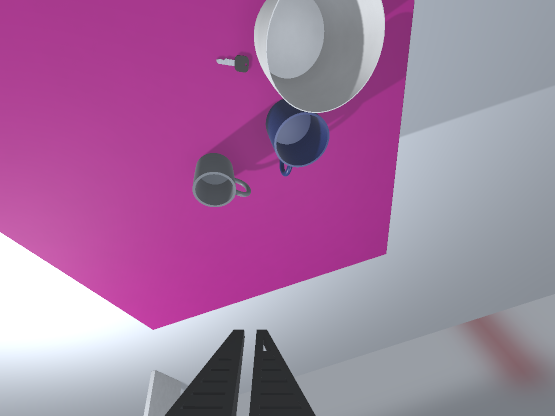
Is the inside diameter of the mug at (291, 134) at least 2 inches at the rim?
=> Yes.
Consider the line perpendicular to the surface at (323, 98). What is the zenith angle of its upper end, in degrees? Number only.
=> 89
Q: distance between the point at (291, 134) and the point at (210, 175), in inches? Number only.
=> 7
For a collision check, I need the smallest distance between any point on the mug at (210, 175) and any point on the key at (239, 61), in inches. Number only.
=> 6
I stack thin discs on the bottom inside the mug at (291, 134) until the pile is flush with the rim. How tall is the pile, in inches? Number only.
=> 3
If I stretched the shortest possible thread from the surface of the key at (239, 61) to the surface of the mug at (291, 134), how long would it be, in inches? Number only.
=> 3
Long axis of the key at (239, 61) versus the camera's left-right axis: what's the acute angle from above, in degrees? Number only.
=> 9
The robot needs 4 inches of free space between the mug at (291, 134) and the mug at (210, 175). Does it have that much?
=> No.
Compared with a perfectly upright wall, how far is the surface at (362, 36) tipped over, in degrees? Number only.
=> 1
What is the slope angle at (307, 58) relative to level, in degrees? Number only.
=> 0
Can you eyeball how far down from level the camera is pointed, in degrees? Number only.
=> 49
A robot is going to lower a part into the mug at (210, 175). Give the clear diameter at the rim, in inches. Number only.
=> 3
